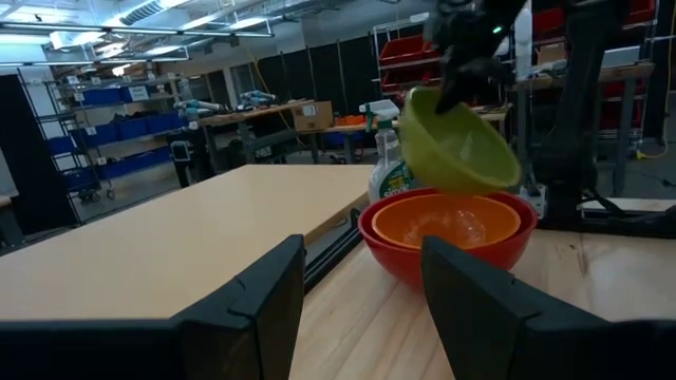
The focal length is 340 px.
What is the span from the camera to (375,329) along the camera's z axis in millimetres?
471

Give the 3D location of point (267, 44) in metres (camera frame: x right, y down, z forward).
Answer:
(-1.194, -2.447, 5.608)

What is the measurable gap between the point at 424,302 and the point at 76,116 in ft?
18.622

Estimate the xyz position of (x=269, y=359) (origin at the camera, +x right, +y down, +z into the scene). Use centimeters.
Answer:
(-1.4, 3.3, 6.7)

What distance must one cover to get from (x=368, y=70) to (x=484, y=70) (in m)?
4.686

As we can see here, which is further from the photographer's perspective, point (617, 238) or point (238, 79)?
point (238, 79)

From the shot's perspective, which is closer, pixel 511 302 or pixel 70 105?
pixel 511 302

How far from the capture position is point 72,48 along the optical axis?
5.319 metres

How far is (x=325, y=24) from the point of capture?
17.468ft

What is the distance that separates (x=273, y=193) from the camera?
105.3 centimetres

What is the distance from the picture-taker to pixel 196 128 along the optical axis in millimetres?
3501

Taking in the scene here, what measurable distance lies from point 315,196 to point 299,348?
21.30 inches

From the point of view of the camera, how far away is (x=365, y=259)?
663 millimetres

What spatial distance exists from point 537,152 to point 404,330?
413mm

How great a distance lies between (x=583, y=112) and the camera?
589mm

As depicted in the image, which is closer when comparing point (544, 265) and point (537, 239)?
point (544, 265)

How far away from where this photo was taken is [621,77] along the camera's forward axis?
208.4 cm
